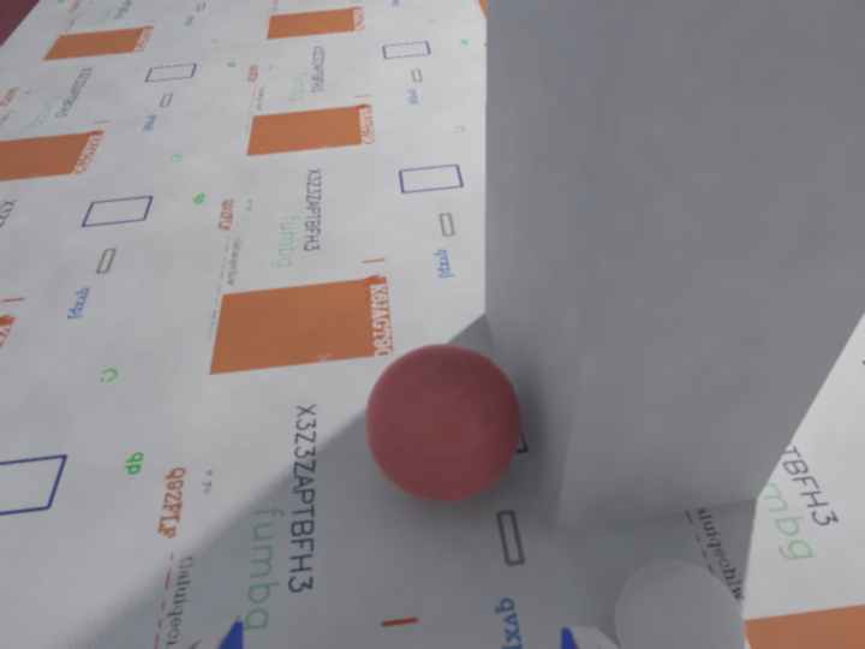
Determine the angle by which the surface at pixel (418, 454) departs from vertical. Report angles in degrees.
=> 28°
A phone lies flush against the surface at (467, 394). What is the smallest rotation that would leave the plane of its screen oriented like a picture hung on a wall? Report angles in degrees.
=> 66°
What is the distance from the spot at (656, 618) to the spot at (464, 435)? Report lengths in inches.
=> 3.5 inches
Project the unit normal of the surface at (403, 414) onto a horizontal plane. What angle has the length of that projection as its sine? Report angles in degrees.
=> 37°
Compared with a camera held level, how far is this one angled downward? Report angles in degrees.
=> 45°
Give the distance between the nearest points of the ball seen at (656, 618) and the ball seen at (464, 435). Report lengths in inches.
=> 2.4 inches
